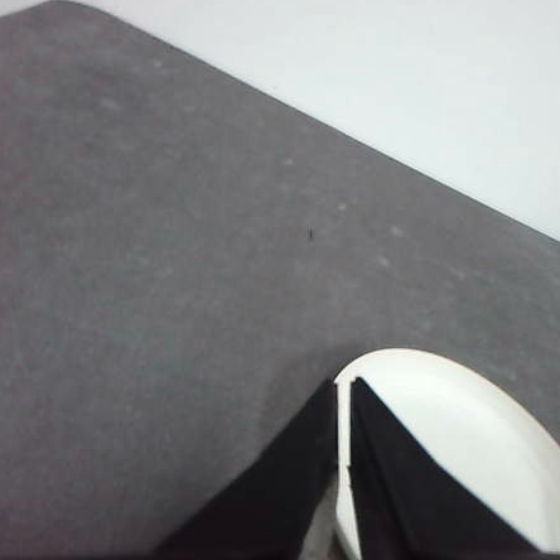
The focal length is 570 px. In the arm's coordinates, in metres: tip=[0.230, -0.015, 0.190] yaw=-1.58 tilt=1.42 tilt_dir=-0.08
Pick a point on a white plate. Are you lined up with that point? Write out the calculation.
White plate: at (477, 433)
Spot straight below the gripper: below the picture
Gap right in the picture ≈ 0.183 m
Gap up in the picture ≈ 0.201 m
Picture right, in the arm's axes = (cos(yaw), sin(yaw)) = (cos(-1.58), sin(-1.58)) = (-0.009, -1.000)
Picture up, in the arm's axes = (-sin(yaw), cos(yaw)) = (1.000, -0.009)
Move = gap right × picture right + gap up × picture up = 0.183 × (-0.009, -1.000) + 0.201 × (1.000, -0.009) = (0.199, -0.185) m
Target = tip + move = (0.230, -0.015) + (0.199, -0.185) = (0.429, -0.200) m
Length of the move = √(0.199² + (-0.185)²) = 0.272 m
Lined up (within 0.02 m)? 0.272 ≥ 0.02, so no
